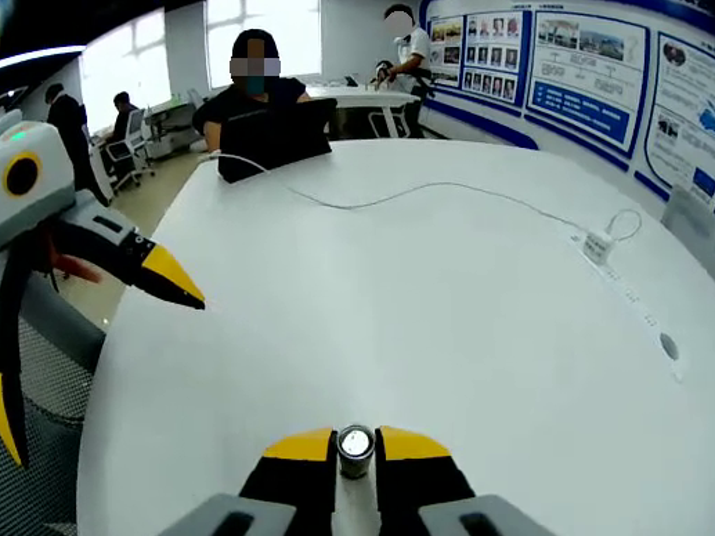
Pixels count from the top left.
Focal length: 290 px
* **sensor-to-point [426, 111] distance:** 3.95 meters.
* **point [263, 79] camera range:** 0.84 meters.
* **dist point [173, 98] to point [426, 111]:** 3.85 meters.
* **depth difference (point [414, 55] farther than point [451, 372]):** 1.69 meters.
